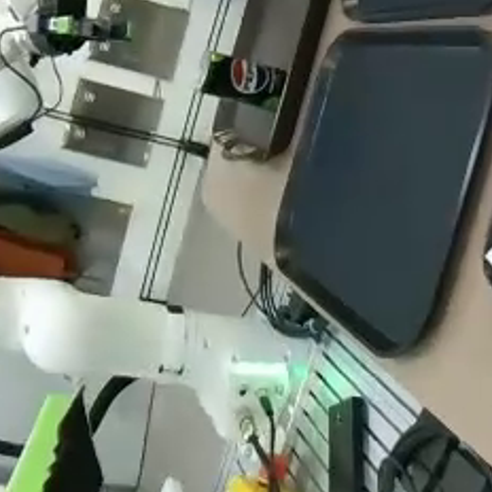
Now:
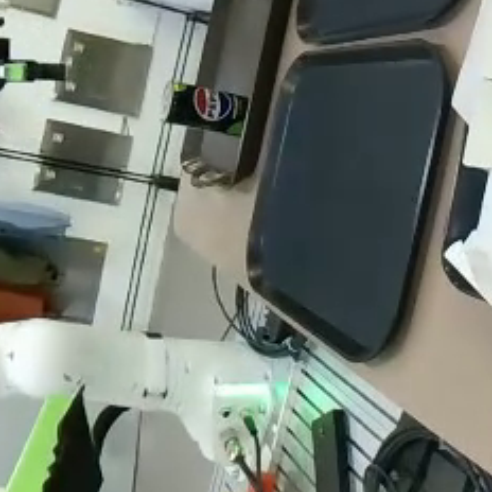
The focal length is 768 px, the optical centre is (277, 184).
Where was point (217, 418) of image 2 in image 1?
[233, 396]
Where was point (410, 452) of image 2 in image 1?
[428, 448]
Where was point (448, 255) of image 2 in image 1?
[489, 257]
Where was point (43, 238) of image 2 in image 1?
[68, 196]
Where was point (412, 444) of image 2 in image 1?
[431, 440]
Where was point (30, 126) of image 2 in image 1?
[62, 84]
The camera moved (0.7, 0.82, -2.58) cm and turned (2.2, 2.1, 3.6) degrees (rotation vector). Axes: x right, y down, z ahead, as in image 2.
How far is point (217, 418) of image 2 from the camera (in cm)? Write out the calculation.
Same point in image 1: (233, 396)
Lens distortion: too large to triangulate
Estimated depth ~ 109.1 cm
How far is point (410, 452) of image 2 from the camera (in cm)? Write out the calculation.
Same point in image 1: (428, 448)
Lens distortion: too large to triangulate
Estimated depth ~ 75.3 cm
